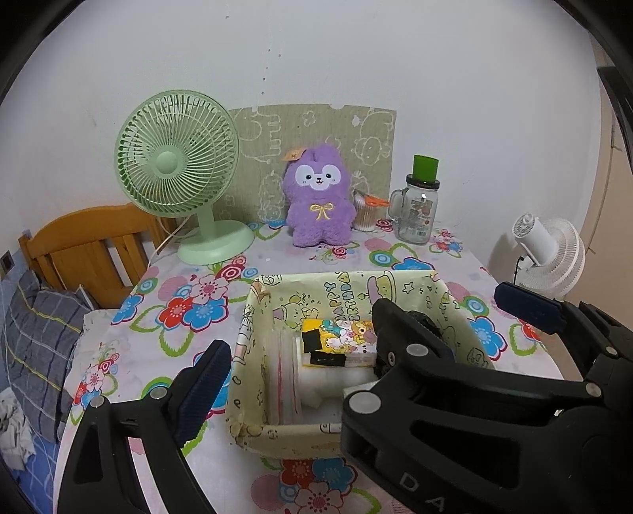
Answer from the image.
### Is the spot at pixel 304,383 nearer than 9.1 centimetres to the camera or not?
no

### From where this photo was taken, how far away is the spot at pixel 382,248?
Somewhere near 48 centimetres.

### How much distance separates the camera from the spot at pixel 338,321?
Depth: 26 centimetres.

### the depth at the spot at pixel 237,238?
Approximately 48 centimetres.

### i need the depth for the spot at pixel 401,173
The depth is 54 centimetres.

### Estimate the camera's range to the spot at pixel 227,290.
37 centimetres, roughly.

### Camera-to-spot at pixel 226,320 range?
Around 32 centimetres.

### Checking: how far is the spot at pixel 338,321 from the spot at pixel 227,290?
About 21 centimetres, straight-line.

